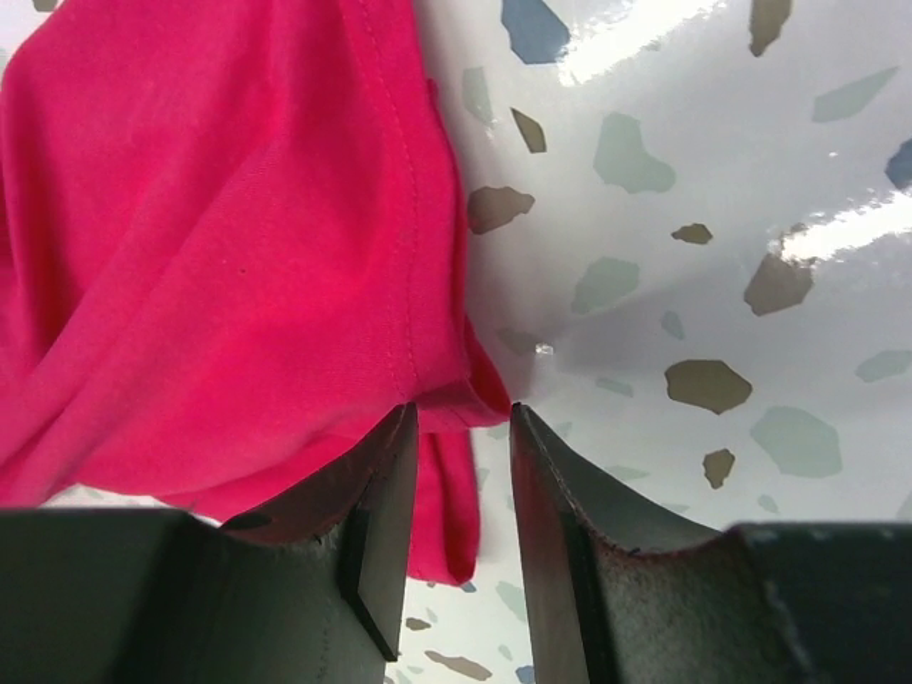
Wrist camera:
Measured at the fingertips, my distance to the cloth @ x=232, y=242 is 0.088 metres.
